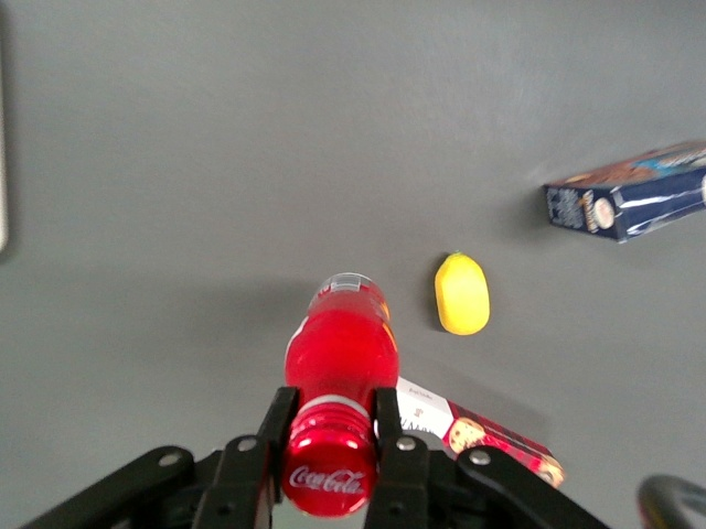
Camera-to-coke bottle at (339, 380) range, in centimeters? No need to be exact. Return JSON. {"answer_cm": 15}
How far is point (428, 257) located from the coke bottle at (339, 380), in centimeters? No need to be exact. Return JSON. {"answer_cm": 31}
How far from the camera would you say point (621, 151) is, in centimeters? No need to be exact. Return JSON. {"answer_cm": 43}
